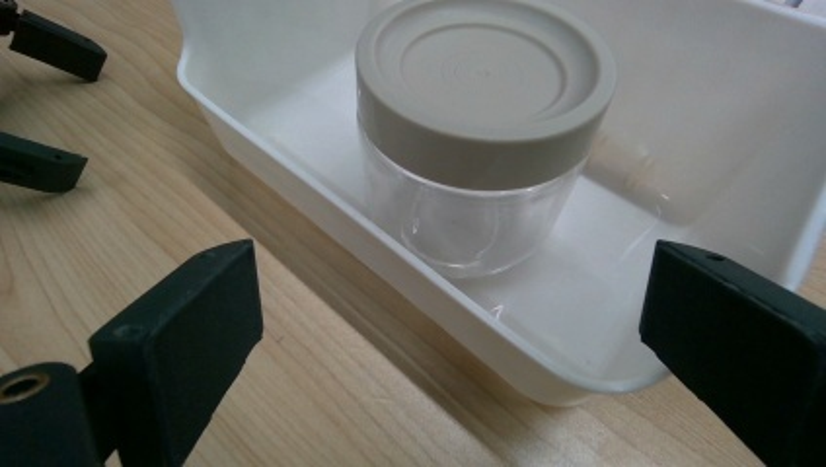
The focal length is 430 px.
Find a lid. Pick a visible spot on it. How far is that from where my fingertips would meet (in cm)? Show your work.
Where the fingertips would meet: pixel (445, 257), depth ≈ 11.2 cm
Lid: pixel (486, 72), depth ≈ 13.3 cm
Ahead = object depth − fingertip depth = 13.3 − 11.2 = 2.1 cm
Right of the fingertips ≈ 1.4 cm
Down from the fingertips ≈ -5.7 cm
Total distance = √(ahead² + right² + down²) = √(2.1² + 1.4² + (-5.7)²) = 6.2 cm
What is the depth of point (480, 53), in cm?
13.8
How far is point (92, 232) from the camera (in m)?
0.198
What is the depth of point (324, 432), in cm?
15.0
